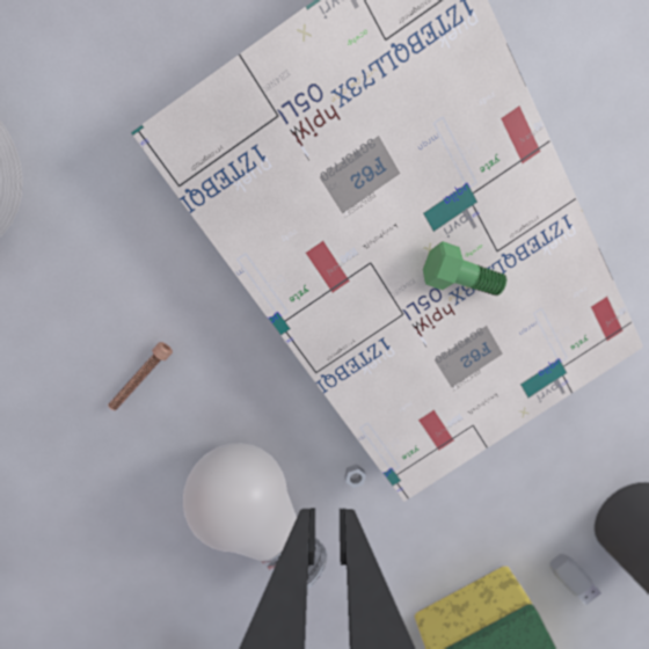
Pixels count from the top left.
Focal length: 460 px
Which is closer to the camera if you compare the bulb at pixel (243, 505) and the plug at pixel (574, 578)? Answer in a sentence.
Answer: Between the bulb at pixel (243, 505) and the plug at pixel (574, 578), the lens is nearest to the bulb.
Camera-to-bolt at pixel (454, 269) range? A rough figure will do. Answer in a sentence.
Answer: The bolt at pixel (454, 269) is at a depth of 17 centimeters.
What is the depth value of the nut at pixel (356, 480)? A rough figure will do. Answer in a sentence.
Answer: The range from the camera to the nut at pixel (356, 480) is 24 centimeters.
Am I right that the book at pixel (364, 205) is closer to the camera than the point at (121, 427), or not? Yes or no?
Answer: yes
What's the camera's distance to the point at (321, 474)? A rough figure will do. Answer in a sentence.
Answer: From where the picture was taken, the point at (321, 474) is about 24 centimeters away.
depth of the point at (29, 508)
A rough figure will do. Answer in a sentence.
Answer: Seen from the camera, the point at (29, 508) lies at a depth of 22 centimeters.
When you look at this photo, can you tell me which of the two, the point at (444, 473) or the point at (408, 560), is positioned farther away from the camera that took it? Answer in a sentence.
Answer: Of the pair the point at (444, 473) and the point at (408, 560), the one farther out is the point at (408, 560).
What depth does the camera see the point at (584, 318) at? A rough figure will do. Answer in a sentence.
Answer: Along the camera's viewing axis, the point at (584, 318) is 20 centimeters out.
